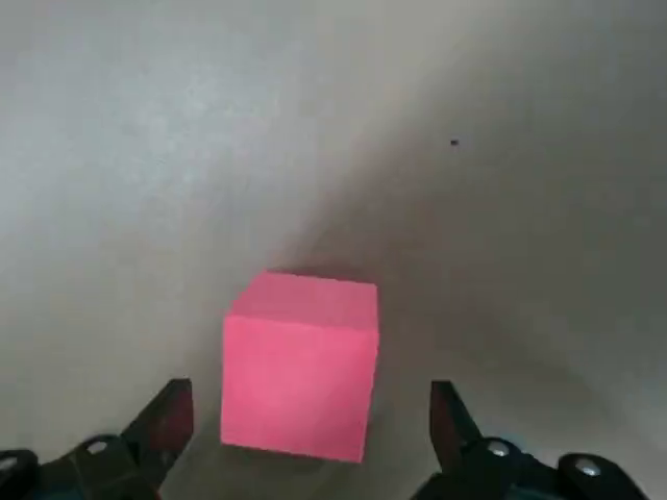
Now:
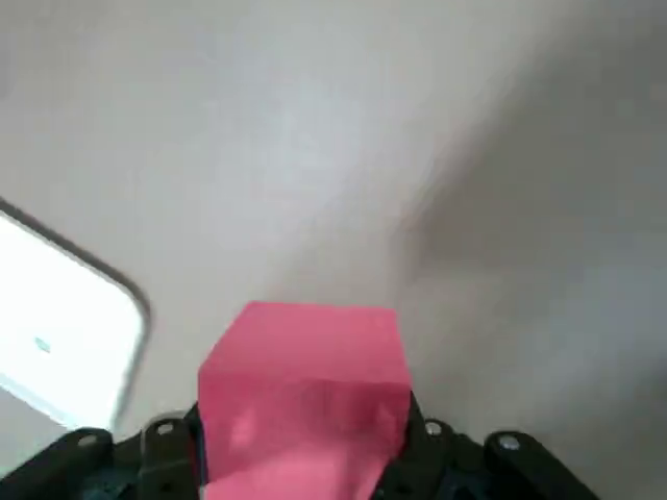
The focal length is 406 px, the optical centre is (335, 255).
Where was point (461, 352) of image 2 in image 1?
[83, 285]
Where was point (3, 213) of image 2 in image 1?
out of view
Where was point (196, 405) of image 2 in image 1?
on the gripper
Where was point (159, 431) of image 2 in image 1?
on the gripper
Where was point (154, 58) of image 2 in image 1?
out of view
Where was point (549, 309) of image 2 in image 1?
[181, 235]
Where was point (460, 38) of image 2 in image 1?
out of view
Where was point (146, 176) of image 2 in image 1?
out of view
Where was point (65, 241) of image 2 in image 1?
out of view
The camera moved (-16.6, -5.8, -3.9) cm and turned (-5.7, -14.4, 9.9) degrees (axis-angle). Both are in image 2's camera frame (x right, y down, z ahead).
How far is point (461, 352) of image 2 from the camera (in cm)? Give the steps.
Match in image 1: (83, 285)
Lens distortion: small
With the camera's turn undone = (83, 285) rotated by (5.7, 14.4, -9.9) degrees = (213, 273)
Parallax in x = 213 − 461 = -248 px
Pixels from centre = 213 − 335 = -122 px
Depth = (focal length × move right − pixels from centre × move ahead) ÷ parallax = (406 × (-16.6) − (-122) × (-3.9)) ÷ (-248) = (-6739.6 − 475.8) ÷ (-248) = -7215.4 ÷ (-248) = 29.1 cm
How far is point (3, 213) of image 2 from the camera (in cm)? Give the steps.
Match in image 1: out of view, so can't triangulate
Depth by eye ≈ 35.6 cm
